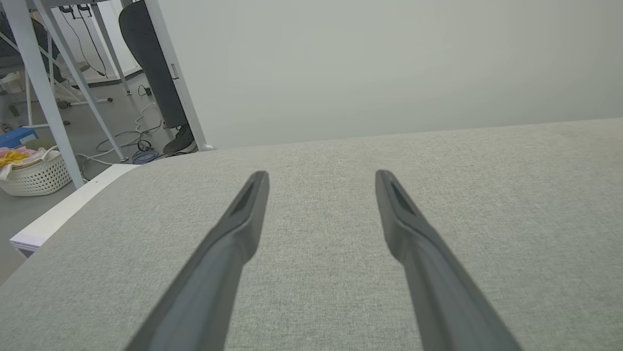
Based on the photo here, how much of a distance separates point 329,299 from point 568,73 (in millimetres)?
738

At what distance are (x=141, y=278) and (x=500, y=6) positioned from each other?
724mm

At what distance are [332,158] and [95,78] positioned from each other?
3.100 meters

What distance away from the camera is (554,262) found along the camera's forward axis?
0.204 meters

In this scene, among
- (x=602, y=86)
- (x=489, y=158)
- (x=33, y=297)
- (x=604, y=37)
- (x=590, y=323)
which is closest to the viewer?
(x=590, y=323)

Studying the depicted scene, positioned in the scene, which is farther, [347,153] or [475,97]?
[475,97]

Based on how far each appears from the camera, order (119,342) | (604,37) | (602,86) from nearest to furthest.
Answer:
(119,342)
(604,37)
(602,86)

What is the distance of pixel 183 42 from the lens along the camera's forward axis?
57.1cm

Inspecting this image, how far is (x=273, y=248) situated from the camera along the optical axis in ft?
0.818

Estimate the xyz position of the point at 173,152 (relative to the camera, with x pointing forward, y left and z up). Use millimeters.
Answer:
(1218, 633, 108)

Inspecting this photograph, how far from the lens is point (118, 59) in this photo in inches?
95.31

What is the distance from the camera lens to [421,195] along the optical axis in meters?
0.282

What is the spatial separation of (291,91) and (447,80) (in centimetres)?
35.6

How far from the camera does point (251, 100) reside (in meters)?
0.647

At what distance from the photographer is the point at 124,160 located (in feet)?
4.140

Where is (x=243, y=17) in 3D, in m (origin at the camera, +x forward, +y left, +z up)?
(0.534, 0.139, 0.327)

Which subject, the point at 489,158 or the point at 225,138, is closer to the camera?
the point at 489,158

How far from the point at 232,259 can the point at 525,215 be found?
278 millimetres

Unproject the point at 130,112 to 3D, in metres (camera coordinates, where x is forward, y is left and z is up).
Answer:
(1.906, 1.318, 0.461)

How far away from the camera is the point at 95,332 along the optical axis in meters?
0.207

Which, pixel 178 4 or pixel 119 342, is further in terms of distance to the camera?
pixel 178 4

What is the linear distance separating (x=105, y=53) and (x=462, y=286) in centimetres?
319.3

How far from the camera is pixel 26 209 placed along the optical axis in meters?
1.026
